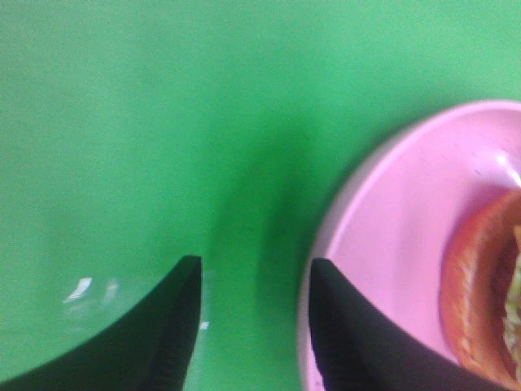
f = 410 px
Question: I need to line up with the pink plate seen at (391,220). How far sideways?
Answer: About 2.6 in right.

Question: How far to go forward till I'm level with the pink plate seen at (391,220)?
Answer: 3.0 in from the fingertips.

